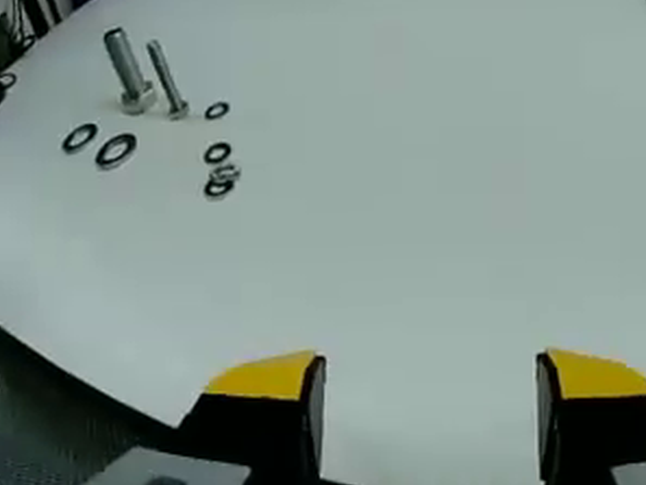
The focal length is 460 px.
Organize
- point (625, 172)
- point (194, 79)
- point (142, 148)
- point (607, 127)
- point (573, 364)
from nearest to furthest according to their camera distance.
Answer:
point (573, 364) < point (625, 172) < point (607, 127) < point (142, 148) < point (194, 79)

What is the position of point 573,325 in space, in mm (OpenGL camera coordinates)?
(97, -37, -162)

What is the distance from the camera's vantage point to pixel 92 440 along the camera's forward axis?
0.179m

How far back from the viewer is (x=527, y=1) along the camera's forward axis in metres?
0.335

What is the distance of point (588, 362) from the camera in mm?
94

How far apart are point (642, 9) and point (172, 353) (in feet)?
1.466

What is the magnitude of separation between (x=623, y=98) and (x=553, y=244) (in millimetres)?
132

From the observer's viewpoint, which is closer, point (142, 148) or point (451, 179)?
point (451, 179)

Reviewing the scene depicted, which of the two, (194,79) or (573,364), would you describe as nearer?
(573,364)

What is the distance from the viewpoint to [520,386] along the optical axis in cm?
15.5

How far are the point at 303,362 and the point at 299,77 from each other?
0.260m

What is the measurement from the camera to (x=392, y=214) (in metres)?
0.222

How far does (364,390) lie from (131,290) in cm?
13.2

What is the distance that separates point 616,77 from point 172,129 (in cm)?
31.7

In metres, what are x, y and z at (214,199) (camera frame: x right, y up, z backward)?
(-0.063, 0.023, -0.258)

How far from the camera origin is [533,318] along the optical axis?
17.0 centimetres

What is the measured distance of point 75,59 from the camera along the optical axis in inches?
18.69

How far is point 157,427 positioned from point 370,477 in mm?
91

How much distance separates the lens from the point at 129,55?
11.94 inches

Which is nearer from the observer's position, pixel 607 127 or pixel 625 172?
pixel 625 172

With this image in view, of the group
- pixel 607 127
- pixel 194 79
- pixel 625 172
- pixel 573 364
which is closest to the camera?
pixel 573 364

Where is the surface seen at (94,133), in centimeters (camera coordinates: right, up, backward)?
(-19.4, 8.0, -34.2)

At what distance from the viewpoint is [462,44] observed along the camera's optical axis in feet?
1.005
